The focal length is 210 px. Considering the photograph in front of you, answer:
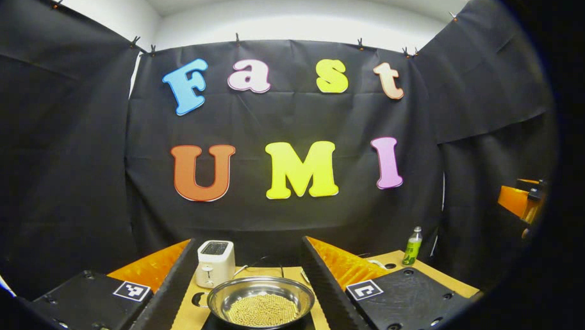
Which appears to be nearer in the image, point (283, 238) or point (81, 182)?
point (81, 182)

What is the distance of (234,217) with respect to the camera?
91.1cm

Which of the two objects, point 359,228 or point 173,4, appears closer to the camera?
point 359,228

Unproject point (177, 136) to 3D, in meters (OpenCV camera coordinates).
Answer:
(-0.574, -0.160, 0.907)

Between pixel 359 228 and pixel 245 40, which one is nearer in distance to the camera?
pixel 359 228

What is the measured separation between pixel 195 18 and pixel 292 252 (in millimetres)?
2946

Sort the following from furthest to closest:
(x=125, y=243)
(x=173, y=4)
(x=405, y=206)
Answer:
(x=173, y=4) → (x=405, y=206) → (x=125, y=243)

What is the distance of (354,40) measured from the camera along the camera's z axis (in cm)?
129.3

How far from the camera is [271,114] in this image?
1.03m

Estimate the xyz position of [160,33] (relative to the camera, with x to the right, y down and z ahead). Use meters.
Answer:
(-1.567, -1.888, 1.662)

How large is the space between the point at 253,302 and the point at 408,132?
3.981ft

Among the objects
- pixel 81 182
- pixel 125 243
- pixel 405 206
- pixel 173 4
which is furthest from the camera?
pixel 173 4

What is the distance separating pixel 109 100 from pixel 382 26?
2.53 m

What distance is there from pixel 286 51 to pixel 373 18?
1.52 m

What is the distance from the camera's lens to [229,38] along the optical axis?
3.636 feet

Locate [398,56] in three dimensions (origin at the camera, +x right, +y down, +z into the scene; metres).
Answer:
(0.877, -0.902, 1.219)

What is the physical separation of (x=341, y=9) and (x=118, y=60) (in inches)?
92.62

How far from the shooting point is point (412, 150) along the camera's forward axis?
107.6 cm

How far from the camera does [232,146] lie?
0.96 metres

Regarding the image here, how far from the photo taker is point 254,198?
94.2 cm

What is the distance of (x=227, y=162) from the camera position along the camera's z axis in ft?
3.07

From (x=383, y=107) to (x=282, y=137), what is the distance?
0.67m

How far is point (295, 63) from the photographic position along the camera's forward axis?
1.11 m
